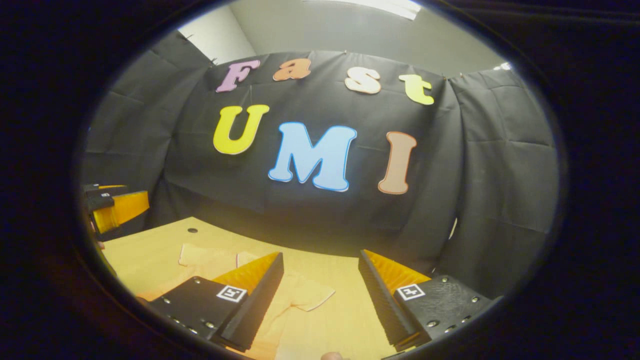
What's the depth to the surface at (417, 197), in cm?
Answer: 65.2 centimeters
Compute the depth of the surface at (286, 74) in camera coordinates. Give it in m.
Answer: 0.693 meters
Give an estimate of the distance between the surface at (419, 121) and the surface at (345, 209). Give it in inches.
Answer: 24.1 inches
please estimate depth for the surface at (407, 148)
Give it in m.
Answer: 0.624 meters
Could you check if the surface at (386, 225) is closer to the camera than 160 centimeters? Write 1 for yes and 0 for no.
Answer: 1
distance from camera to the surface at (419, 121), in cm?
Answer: 62.5 centimeters
